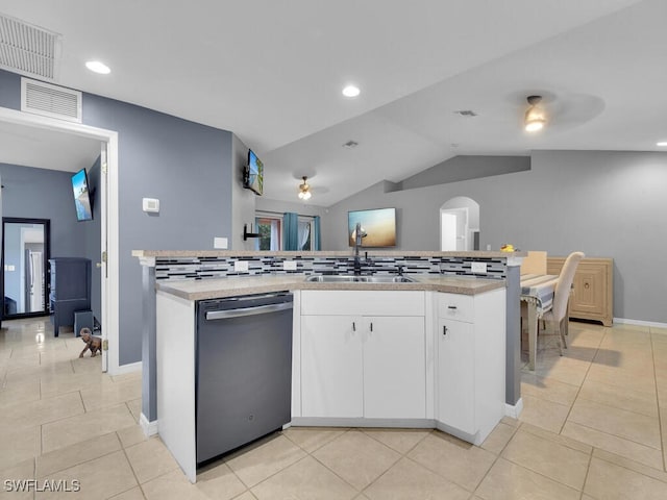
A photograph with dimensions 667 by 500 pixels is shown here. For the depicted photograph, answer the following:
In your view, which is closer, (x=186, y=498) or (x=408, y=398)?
(x=186, y=498)

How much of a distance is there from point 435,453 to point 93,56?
3.20 meters

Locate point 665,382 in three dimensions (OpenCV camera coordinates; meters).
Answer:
(2.64, 1.06, 2.51)

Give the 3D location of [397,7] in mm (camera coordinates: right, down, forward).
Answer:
(353, -1336, 1745)

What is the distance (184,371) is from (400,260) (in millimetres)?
1549

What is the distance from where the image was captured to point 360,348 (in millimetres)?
1802

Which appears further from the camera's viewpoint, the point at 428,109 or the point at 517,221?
the point at 517,221

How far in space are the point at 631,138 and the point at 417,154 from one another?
125 inches

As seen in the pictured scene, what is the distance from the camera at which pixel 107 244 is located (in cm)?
276

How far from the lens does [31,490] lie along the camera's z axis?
1.40 m

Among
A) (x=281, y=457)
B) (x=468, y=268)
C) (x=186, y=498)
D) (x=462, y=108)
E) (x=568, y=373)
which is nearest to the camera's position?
(x=186, y=498)

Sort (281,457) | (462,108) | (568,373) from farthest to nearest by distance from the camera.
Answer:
(462,108) > (568,373) > (281,457)

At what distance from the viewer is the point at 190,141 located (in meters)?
3.16

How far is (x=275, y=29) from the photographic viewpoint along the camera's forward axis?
1915mm

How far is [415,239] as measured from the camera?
6.84m

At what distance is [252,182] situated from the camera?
3.79 metres

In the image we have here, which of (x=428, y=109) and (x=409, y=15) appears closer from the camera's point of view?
(x=409, y=15)

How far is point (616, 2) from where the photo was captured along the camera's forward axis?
5.76ft

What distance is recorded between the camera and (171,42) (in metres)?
2.00

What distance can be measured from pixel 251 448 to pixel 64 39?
105 inches

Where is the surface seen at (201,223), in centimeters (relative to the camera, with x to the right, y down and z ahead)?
(-136, -27, 327)

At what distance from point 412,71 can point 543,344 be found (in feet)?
10.5

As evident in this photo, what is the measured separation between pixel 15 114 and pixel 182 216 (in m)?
1.35
